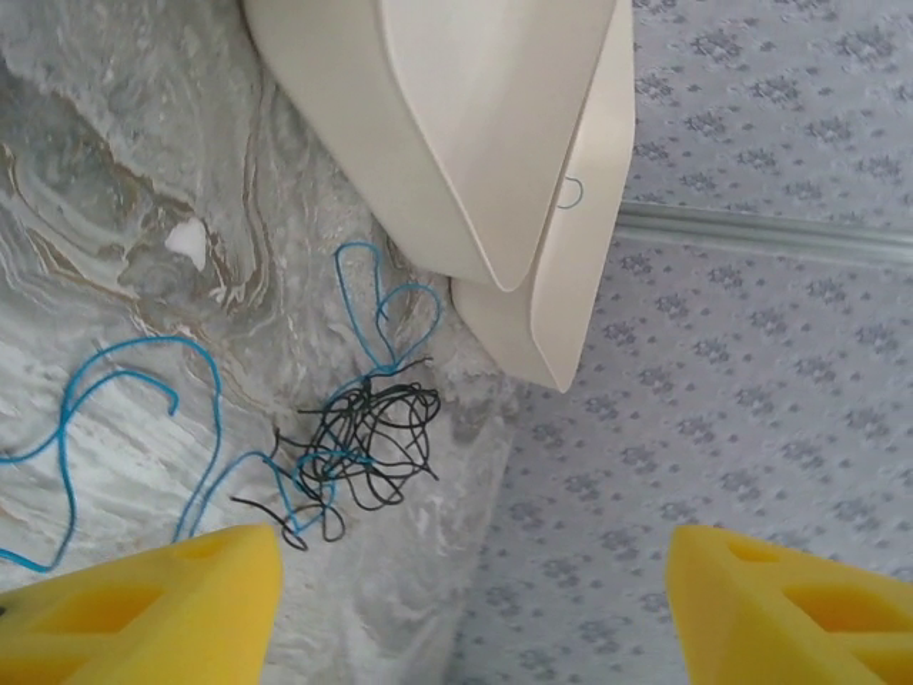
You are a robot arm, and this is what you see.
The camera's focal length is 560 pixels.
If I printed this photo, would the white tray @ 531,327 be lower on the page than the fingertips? No.
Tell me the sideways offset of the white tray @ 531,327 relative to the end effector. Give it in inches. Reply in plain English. Centering the tool tip on the white tray @ 531,327 calls for a sideways translation of 1.9 inches right.
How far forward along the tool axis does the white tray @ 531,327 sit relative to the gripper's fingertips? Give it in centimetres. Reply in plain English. The approach depth from the fingertips to the white tray @ 531,327 is about 33.3 centimetres.
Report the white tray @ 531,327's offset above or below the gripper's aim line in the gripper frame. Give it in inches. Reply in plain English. The up/down move of the end effector in its own frame that lines it up with the white tray @ 531,327 is 4.2 inches down.
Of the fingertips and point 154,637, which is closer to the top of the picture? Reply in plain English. The fingertips are nearer the top of the picture than point 154,637.
